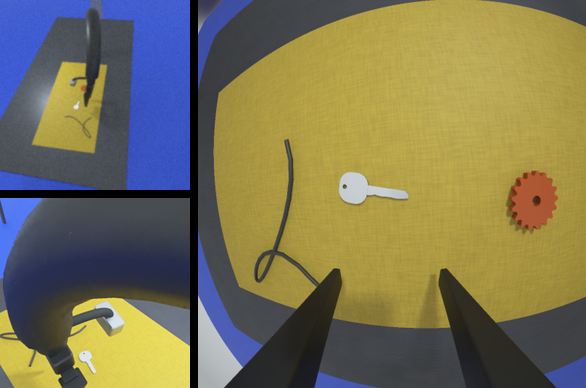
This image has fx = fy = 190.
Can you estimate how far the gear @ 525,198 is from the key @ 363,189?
approx. 5.0 in
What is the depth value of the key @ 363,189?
approx. 5.8 in
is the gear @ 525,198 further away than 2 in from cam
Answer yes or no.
yes
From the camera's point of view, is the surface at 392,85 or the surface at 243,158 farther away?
the surface at 243,158
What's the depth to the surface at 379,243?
approx. 6.1 in
